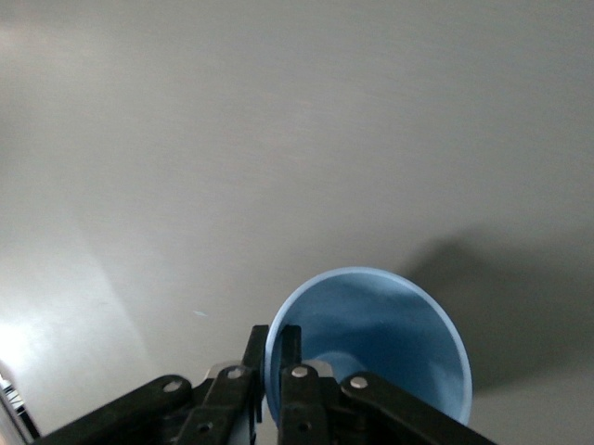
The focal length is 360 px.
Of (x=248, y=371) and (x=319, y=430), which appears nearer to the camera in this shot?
(x=319, y=430)

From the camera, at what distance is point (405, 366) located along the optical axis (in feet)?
0.58

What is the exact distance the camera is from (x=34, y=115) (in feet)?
1.27

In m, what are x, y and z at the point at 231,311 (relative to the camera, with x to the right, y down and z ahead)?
(-0.058, 0.073, 0.306)

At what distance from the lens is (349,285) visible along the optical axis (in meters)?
0.17

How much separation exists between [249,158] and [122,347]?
0.35m

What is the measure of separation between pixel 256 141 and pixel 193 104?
60mm

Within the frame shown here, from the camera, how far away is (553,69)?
14.2 cm

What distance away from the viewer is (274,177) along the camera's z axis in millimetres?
235

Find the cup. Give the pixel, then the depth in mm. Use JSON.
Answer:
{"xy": [390, 324], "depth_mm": 179}

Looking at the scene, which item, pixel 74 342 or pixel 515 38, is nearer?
pixel 515 38

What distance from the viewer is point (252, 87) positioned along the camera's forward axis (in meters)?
0.22

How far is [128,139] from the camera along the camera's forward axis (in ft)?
1.01

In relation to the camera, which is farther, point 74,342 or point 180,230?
point 74,342

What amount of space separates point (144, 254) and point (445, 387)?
0.30 meters

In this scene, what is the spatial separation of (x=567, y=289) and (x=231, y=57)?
22.1 centimetres

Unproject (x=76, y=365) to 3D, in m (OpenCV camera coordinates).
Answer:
(-0.360, 0.225, 0.575)

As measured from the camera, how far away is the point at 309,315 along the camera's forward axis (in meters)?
0.18
